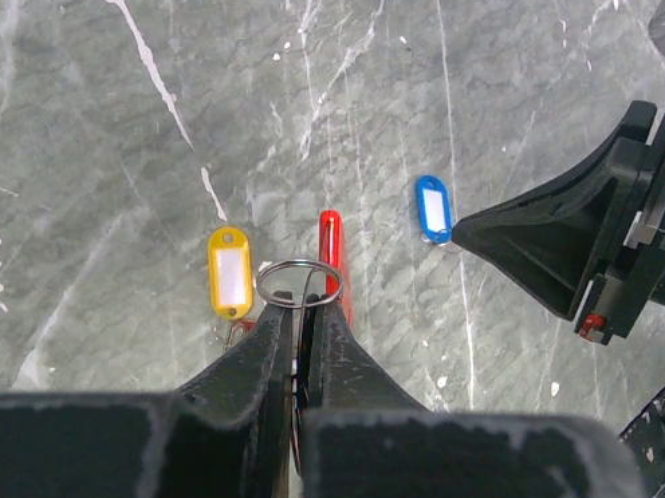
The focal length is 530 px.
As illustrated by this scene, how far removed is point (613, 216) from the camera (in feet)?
0.697

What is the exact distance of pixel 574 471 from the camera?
1.26 inches

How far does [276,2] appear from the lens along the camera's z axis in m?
0.303

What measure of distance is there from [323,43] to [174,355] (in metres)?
0.200

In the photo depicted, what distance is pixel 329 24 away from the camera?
318mm

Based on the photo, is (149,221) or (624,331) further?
(149,221)

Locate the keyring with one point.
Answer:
(302, 280)

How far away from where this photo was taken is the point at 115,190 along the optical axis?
25.8 cm

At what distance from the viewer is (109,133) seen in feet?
0.846

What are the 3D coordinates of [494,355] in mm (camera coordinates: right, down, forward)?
(112, 74, 364)

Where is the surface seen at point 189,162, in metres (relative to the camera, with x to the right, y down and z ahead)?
(-0.075, -0.046, 0.275)

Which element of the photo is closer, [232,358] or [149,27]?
[232,358]

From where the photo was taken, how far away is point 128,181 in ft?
0.856

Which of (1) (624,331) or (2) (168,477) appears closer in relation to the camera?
(2) (168,477)

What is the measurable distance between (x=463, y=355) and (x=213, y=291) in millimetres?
175

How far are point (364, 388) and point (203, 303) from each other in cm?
20.5

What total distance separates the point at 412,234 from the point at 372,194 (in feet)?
0.126

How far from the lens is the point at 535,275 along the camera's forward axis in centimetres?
28.0
